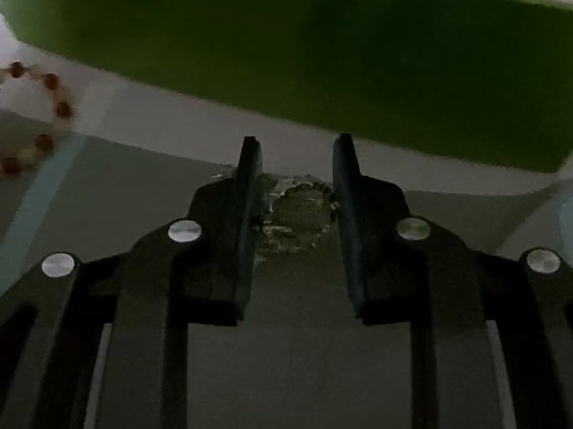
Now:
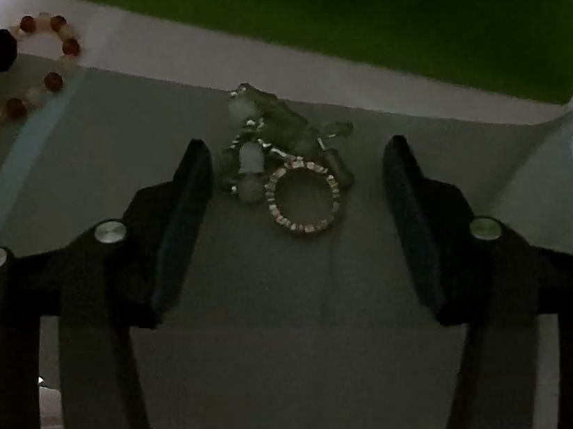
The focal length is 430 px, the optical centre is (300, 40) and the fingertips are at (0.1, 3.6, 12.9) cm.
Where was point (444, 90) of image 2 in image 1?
[434, 163]
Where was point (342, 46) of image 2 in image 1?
[335, 121]
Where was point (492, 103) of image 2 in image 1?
[482, 174]
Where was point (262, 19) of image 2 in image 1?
[254, 94]
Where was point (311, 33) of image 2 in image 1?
[302, 108]
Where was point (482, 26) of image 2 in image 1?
[466, 107]
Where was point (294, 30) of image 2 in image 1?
[285, 104]
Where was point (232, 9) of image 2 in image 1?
[224, 83]
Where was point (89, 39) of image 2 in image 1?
[86, 105]
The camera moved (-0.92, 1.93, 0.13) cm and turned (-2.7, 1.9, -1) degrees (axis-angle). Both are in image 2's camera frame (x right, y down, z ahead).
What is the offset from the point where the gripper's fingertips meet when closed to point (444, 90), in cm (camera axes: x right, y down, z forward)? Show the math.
In image 1: (434, 163)
Lens distortion: too large to triangulate
Depth: about 14.6 cm
Right of the camera: about 5.1 cm
Down from the camera: about 1.8 cm
From the fingertips = (right, down, depth) - fingertips = (5.1, 1.8, 14.6) - (0.1, 3.6, 12.9) = (5.0, -1.8, 1.7) cm
Would closing now pinch that exact spot? no
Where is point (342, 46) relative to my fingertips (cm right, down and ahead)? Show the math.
In image 1: (335, 121)
Lens distortion: small
Without the rotation = (335, 121) rotated by (2.7, -1.9, 1) degrees = (319, 101)
Disparity in y = 101 - 46 = 55 px
Pixels from centre = 101 - 40 = 61 px
Depth = (focal length * move down - pixels from centre * move ahead) / disparity = (430 * 1.93 - 61 * 0.13) / 55 = (829.9 - 7.93) / 55 = 821.97 / 55 = 14.9 cm
Right of the camera = (x - centre x) * depth / focal length = (342 - 300) * 14.9 / 430 = 1.5 cm
Down from the camera = (y - centre y) * depth / focal length = (46 - 40) * 14.9 / 430 = 0.2 cm
From the fingertips = (right, down, depth) - fingertips = (1.5, 0.2, 14.9) - (0.1, 3.6, 12.9) = (1.4, -3.4, 2.0) cm
Would closing now pinch that exact spot? no
